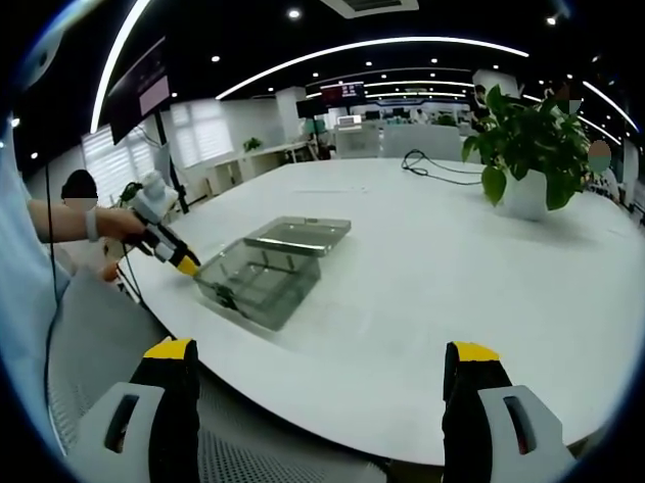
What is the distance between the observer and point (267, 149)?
382.3 cm

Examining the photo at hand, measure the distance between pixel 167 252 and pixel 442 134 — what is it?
127.9 cm

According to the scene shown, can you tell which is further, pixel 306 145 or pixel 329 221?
pixel 306 145

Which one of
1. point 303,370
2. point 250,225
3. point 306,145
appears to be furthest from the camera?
point 306,145

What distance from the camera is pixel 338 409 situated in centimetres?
14.4

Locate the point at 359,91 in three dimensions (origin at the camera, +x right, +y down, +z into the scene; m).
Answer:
(0.465, -1.909, 2.242)

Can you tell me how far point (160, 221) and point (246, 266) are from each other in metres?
0.18

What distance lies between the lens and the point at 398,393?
14.7 cm

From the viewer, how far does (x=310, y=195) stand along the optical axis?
0.66 m

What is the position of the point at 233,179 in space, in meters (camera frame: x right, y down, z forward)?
(-2.024, -1.434, 4.516)

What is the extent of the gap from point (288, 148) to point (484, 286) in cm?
380.5

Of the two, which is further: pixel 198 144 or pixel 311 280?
pixel 198 144

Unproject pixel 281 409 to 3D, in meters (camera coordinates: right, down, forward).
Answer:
(-0.037, 0.151, 0.148)

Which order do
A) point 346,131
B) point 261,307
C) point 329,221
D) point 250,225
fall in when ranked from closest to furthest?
point 261,307 < point 329,221 < point 250,225 < point 346,131

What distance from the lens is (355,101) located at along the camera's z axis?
2.33 m

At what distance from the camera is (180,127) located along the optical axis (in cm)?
365.7

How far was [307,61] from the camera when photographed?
141.79 inches

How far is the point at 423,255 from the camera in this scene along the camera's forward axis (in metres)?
0.31

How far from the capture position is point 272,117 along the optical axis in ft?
18.60

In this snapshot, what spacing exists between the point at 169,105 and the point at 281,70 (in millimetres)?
2738

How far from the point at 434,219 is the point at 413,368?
1.080 ft

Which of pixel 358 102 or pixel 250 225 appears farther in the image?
pixel 358 102

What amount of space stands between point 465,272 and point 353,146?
7.384 ft
